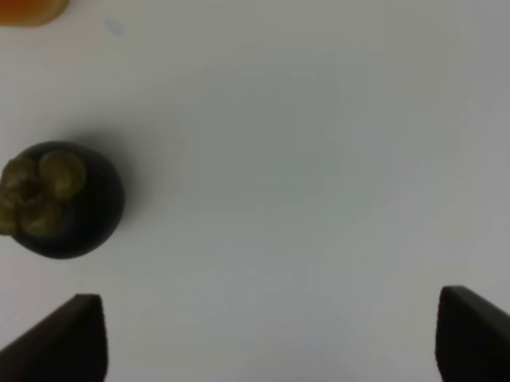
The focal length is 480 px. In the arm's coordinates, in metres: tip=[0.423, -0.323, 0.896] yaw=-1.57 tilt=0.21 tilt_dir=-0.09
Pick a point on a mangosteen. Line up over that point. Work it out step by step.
Mangosteen: at (59, 198)
Spot straight below the gripper: (255, 192)
Offset right in the image ≈ -0.097 m
Offset up in the image ≈ 0.007 m
Image right, in the arm's axes = (cos(yaw), sin(yaw)) = (cos(-1.57), sin(-1.57)) = (0.001, -1.000)
Image up, in the arm's axes = (-sin(yaw), cos(yaw)) = (1.000, 0.001)
Move = offset right × image right + offset up × image up = -0.097 × (0.001, -1.000) + 0.007 × (1.000, 0.001) = (0.007, 0.097) m
Goal = tip + move = (0.423, -0.323) + (0.007, 0.097) = (0.430, -0.226) m
Distance to move = √(0.007² + 0.097²) = 0.097 m
Lined up to begin with (within 0.02 m)? 0.097 ≥ 0.02, so no
